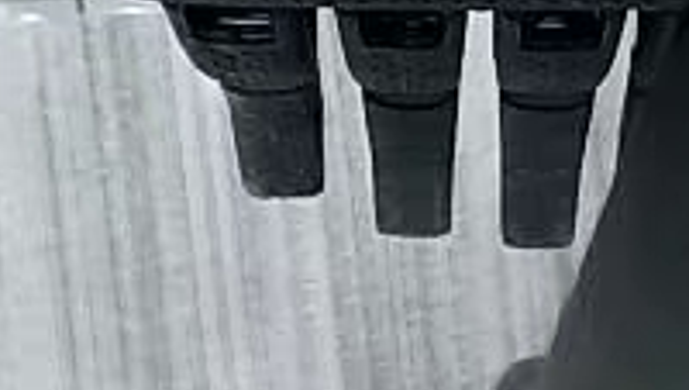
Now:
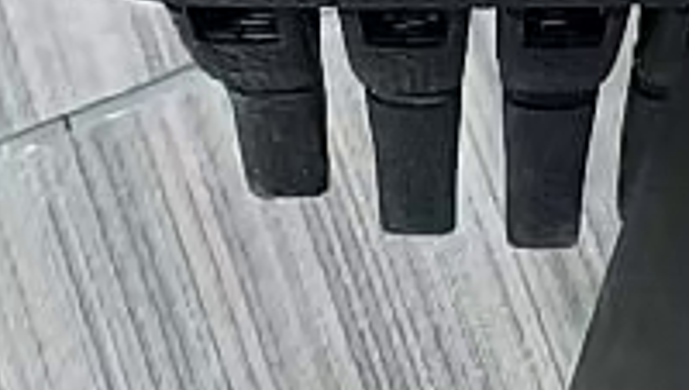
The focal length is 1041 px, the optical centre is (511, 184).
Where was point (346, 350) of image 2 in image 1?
[331, 322]
